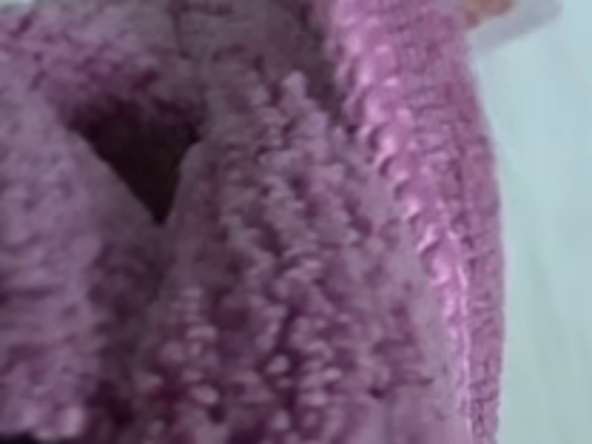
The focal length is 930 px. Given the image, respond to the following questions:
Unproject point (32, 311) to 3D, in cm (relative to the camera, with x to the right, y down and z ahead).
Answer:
(-1.8, 0.6, 6.3)

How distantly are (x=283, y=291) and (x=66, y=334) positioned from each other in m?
0.015

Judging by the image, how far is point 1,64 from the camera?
7.9cm

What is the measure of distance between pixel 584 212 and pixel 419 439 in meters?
0.287

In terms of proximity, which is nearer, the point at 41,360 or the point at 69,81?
the point at 41,360

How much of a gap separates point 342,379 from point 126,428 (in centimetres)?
1.5

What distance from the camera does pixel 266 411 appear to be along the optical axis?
0.060 meters

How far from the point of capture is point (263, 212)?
0.233 ft

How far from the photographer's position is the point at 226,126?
79 millimetres

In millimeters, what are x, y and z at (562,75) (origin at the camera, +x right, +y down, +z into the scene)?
(86, -47, 295)

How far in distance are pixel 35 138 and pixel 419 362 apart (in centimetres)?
3.4

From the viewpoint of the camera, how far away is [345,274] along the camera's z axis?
0.068 m

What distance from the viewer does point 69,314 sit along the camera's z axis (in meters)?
0.064

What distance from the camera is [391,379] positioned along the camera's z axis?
0.209 feet

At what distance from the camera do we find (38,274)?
0.064 m

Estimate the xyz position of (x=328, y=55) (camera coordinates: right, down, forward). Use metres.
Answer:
(0.003, -0.015, 0.087)

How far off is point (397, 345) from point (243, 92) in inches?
1.11

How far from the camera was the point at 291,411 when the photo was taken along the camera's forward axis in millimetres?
60
